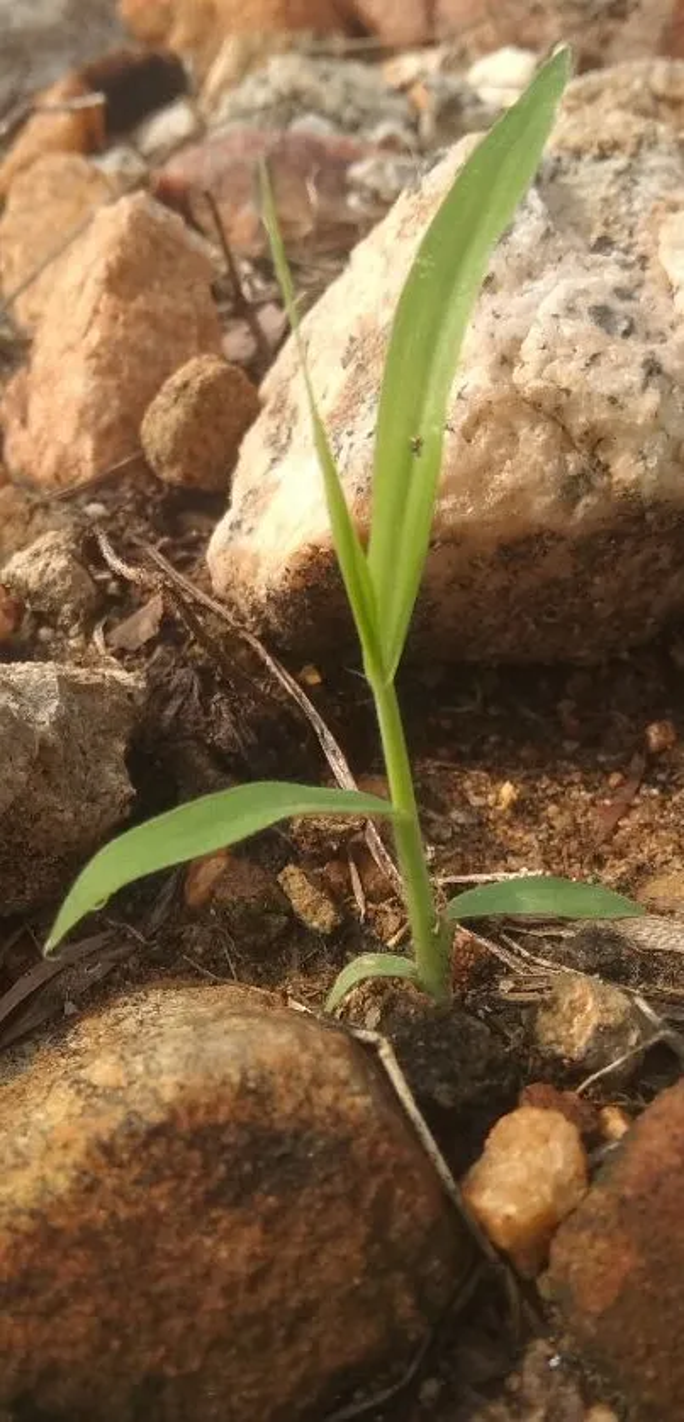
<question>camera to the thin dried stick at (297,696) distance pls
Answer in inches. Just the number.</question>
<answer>9.3</answer>
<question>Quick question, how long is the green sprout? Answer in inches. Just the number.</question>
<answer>3.7</answer>
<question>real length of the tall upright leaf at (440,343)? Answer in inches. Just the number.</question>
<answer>2.4</answer>
